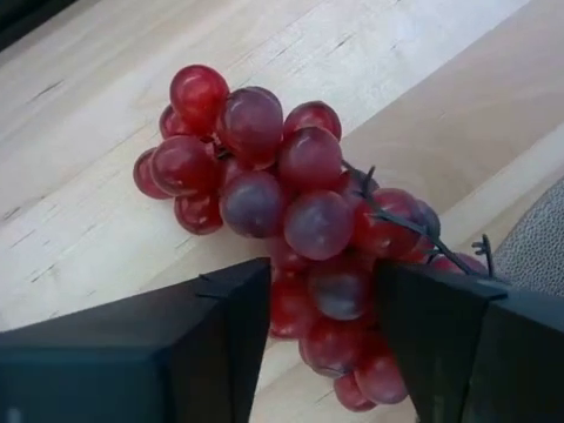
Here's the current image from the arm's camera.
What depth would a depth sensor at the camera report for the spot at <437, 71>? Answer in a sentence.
The z-distance from the camera to the spot at <437, 71> is 5.9 in.
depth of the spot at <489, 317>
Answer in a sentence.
The camera depth at the spot at <489, 317> is 2.2 in.
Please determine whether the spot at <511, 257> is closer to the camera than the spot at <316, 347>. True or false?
false
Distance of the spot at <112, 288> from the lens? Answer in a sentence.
Looking through the camera, the spot at <112, 288> is about 5.5 in away.
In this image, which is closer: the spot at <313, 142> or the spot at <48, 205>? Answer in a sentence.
In the depth comparison of the spot at <313, 142> and the spot at <48, 205>, the closer one is the spot at <313, 142>.
